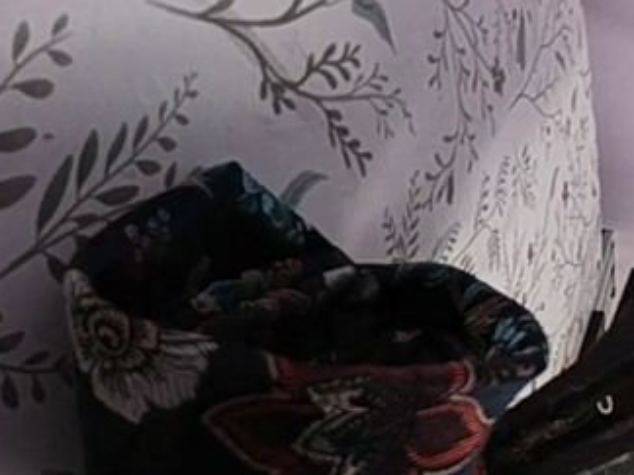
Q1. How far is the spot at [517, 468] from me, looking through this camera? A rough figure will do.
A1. 0.13 meters

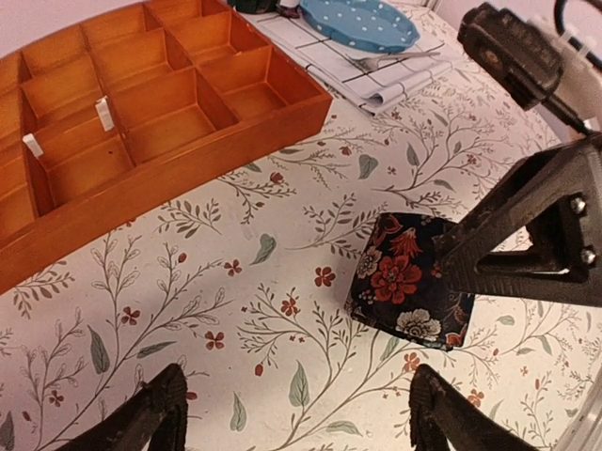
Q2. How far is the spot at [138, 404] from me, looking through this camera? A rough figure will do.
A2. 0.07 meters

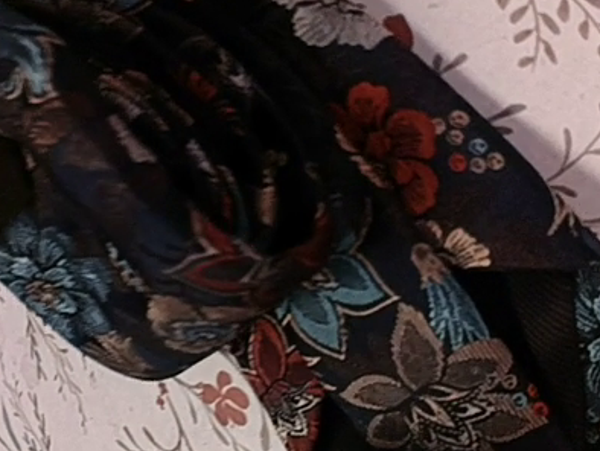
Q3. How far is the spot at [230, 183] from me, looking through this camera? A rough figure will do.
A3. 0.08 meters

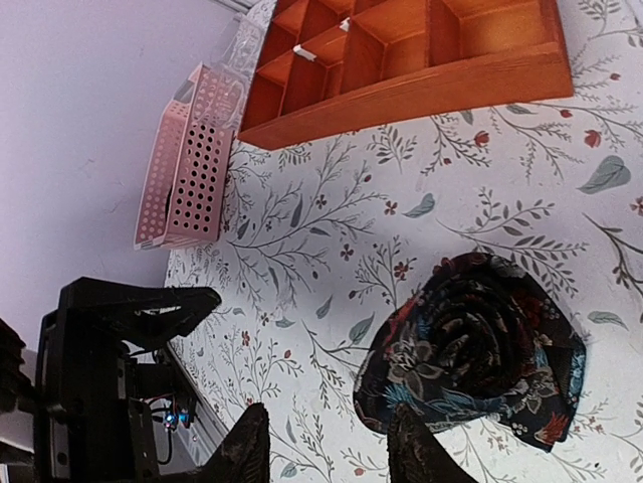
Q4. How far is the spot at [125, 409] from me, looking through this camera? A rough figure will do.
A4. 0.15 meters

